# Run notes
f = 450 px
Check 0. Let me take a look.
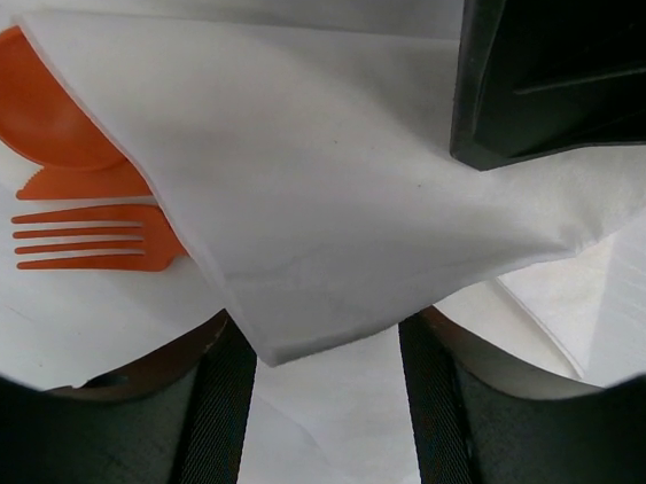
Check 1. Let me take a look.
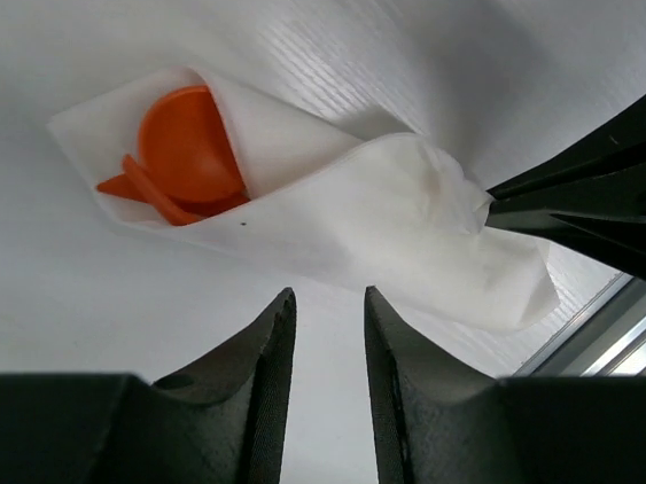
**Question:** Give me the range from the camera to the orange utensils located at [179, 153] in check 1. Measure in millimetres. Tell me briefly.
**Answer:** Roughly 155 mm.

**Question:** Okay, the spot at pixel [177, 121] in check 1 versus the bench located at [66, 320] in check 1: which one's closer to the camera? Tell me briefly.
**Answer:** Pretty sure it's the spot at pixel [177, 121] in check 1.

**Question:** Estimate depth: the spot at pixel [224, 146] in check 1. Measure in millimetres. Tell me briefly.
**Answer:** About 158 mm.

